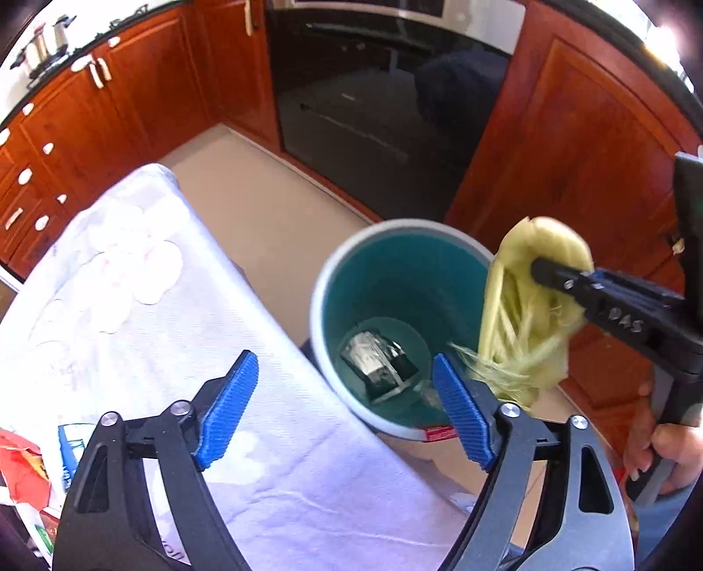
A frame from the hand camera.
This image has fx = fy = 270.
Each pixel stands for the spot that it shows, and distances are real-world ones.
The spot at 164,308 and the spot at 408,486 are 23.3 centimeters apart.
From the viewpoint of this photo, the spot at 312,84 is 51.9 centimeters away.
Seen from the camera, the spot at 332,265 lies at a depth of 26.8 centimeters.
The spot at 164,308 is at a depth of 19.2 centimeters.
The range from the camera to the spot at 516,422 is 6.0 centimeters.
